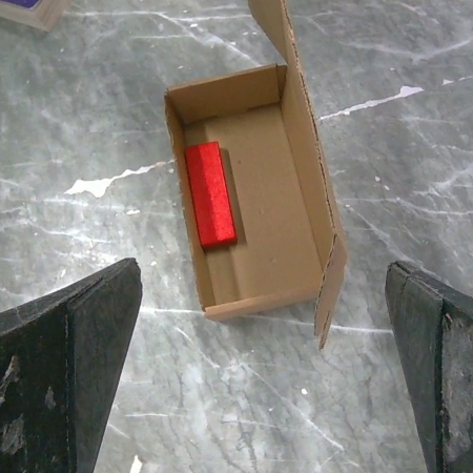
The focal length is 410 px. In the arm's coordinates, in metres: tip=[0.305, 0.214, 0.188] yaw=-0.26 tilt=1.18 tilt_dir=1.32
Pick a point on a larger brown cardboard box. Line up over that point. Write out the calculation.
Larger brown cardboard box: at (286, 260)
Going straight down, the gripper lands at: (281, 302)
Error right in the image ≈ 0.002 m
Error up in the image ≈ 0.038 m
Image right, in the arm's axes = (cos(yaw), sin(yaw)) = (cos(-0.26), sin(-0.26)) = (0.966, -0.257)
Image up, in the arm's axes = (-sin(yaw), cos(yaw)) = (0.257, 0.966)
Move = error right · image right + error up · image up = 0.002 · (0.966, -0.257) + 0.038 · (0.257, 0.966) = (0.012, 0.036) m
Goal = tip + move = (0.305, 0.214) + (0.012, 0.036) = (0.317, 0.250) m
Distance to move = √(0.012² + 0.036²) = 0.038 m
Lined up already (within 0.02 m)? 0.038 ≥ 0.02, so no
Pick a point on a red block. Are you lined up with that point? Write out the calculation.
Red block: at (216, 228)
Going straight down, the gripper lands at: (281, 302)
Error right in the image ≈ -0.052 m
Error up in the image ≈ 0.061 m
Image right, in the arm's axes = (cos(yaw), sin(yaw)) = (cos(-0.26), sin(-0.26)) = (0.966, -0.257)
Image up, in the arm's axes = (-sin(yaw), cos(yaw)) = (0.257, 0.966)
Move = error right · image right + error up · image up = -0.052 · (0.966, -0.257) + 0.061 · (0.257, 0.966) = (-0.035, 0.072) m
Goal = tip + move = (0.305, 0.214) + (-0.035, 0.072) = (0.270, 0.286) m
Distance to move = √((-0.035)² + 0.072²) = 0.080 m
Lined up (within 0.02 m)? 0.080 ≥ 0.02, so no
